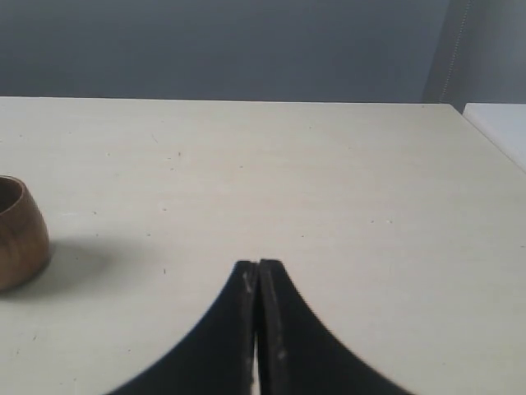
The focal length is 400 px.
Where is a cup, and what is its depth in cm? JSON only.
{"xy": [20, 234], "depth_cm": 30.8}
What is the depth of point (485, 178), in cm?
49.7
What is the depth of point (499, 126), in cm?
60.0
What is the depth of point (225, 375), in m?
0.063
